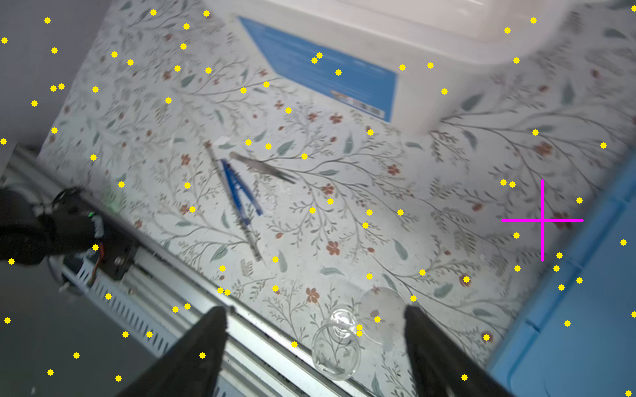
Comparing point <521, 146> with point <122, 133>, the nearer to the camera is point <521, 146>.
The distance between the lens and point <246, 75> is 14 in.
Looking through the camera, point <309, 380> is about 11 in away.
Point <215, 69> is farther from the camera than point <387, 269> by 4 in.
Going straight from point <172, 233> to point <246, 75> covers 11 in.
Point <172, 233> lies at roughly 14 in from the camera.
